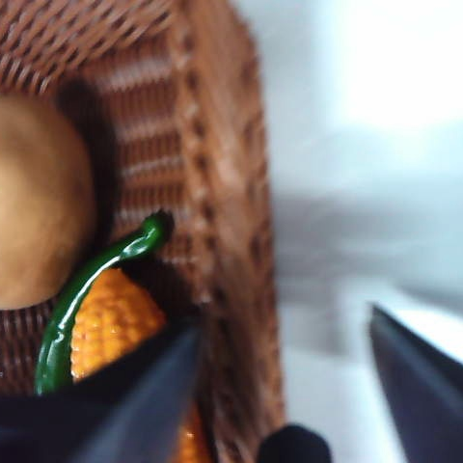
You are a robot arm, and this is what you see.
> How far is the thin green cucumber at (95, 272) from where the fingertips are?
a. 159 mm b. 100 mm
b
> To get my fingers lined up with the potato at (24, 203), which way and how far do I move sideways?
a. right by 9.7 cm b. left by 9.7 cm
b
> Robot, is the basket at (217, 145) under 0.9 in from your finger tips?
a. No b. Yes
a
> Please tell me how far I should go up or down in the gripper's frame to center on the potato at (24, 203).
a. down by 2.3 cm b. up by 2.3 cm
b
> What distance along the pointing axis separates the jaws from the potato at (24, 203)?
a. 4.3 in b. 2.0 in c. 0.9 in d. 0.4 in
b
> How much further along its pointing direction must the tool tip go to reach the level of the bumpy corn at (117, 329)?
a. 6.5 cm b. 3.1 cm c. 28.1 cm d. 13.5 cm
b
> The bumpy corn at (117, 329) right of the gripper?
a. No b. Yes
a
